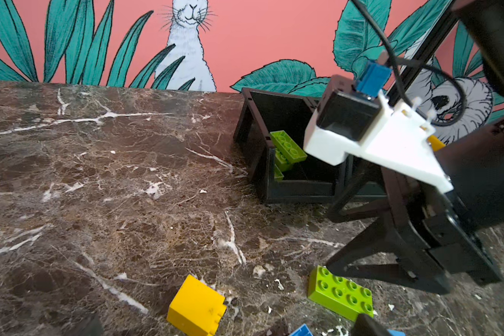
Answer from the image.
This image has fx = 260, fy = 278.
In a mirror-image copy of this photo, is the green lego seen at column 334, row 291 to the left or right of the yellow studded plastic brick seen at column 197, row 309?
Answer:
Left
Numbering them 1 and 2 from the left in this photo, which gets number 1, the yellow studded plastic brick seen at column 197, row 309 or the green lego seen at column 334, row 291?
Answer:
The yellow studded plastic brick
